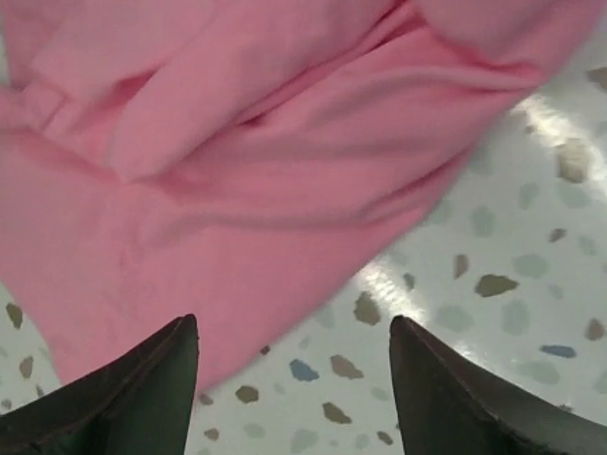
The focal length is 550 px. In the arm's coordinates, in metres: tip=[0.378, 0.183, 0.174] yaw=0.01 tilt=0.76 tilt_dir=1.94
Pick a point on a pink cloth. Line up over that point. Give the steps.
Pink cloth: pixel (244, 101)
Spot straight below the gripper: (388, 249)
Offset right in the picture ≈ -0.062 m
Offset up in the picture ≈ 0.076 m
Picture right, in the arm's axes = (cos(yaw), sin(yaw)) = (cos(0.01), sin(0.01)) = (1.000, 0.010)
Picture up, in the arm's axes = (-sin(yaw), cos(yaw)) = (-0.010, 1.000)
Move = offset right * picture right + offset up * picture up = -0.062 * (1.000, 0.010) + 0.076 * (-0.010, 1.000) = (-0.063, 0.075) m
Goal = tip + move = (0.378, 0.183) + (-0.063, 0.075) = (0.315, 0.258) m
Length of the move = sqrt((-0.063)^2 + 0.075^2) = 0.098 m
Already lined up (within 0.02 m)? 0.098 >= 0.02, so no
